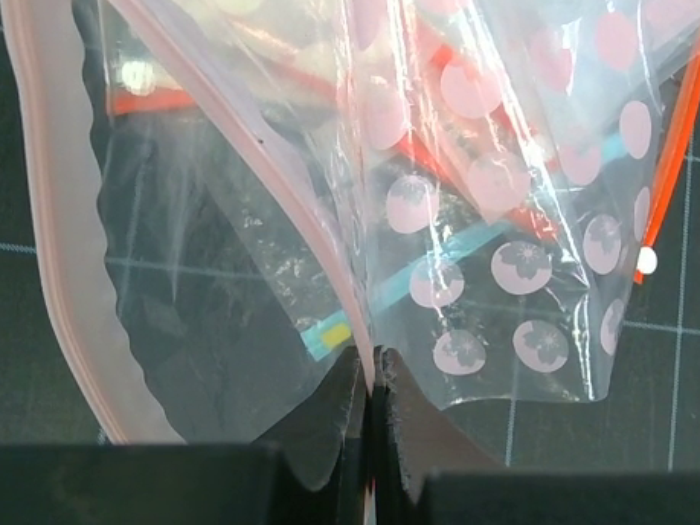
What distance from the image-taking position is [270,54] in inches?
12.07

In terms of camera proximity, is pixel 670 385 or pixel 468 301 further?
pixel 670 385

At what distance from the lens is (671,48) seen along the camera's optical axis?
35.4 cm

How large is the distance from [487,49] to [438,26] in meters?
0.029

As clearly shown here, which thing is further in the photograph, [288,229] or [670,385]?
[670,385]

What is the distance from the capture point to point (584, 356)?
33.0 cm

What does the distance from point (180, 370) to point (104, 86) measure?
14.7 cm

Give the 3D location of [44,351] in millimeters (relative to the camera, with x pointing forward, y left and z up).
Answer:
(292, 147, -43)

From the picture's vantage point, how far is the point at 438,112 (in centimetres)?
31.3

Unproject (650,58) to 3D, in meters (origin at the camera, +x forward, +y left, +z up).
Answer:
(0.350, -0.179, 0.121)

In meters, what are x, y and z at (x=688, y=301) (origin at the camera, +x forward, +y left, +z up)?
(0.350, -0.205, -0.023)

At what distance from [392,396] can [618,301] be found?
0.901ft

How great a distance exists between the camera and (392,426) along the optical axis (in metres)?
0.091

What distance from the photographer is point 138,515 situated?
0.032m

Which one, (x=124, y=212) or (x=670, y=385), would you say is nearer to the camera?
(x=124, y=212)

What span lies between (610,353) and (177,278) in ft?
0.798

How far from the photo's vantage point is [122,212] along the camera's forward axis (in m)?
0.306

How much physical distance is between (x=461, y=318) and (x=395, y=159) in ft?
0.298

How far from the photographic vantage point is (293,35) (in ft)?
1.004

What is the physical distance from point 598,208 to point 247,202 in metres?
0.196

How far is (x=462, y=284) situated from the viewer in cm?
31.8
